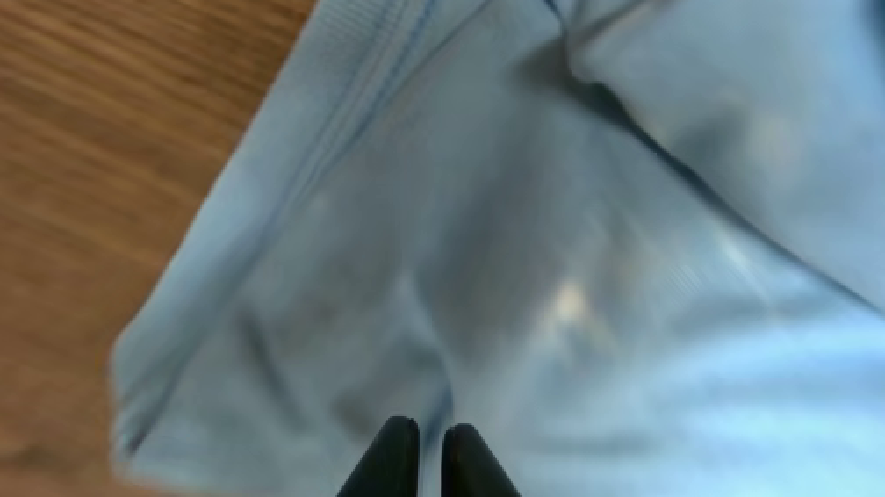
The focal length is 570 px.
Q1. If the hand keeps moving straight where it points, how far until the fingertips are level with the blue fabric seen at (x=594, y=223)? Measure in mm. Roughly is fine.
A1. 44 millimetres

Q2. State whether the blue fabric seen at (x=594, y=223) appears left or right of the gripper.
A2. right

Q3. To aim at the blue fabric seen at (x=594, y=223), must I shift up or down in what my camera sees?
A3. up

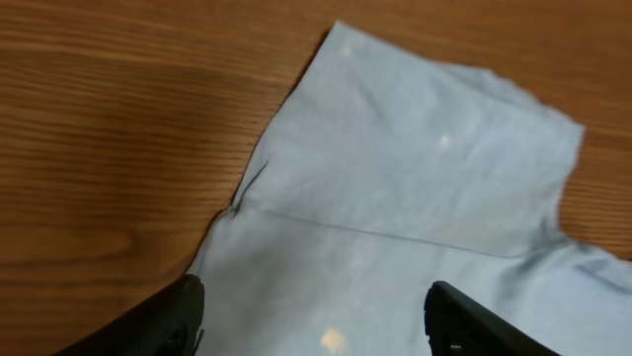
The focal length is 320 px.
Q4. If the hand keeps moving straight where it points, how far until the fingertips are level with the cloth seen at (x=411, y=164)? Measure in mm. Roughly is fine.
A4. 119 millimetres

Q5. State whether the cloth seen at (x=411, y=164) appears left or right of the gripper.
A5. right

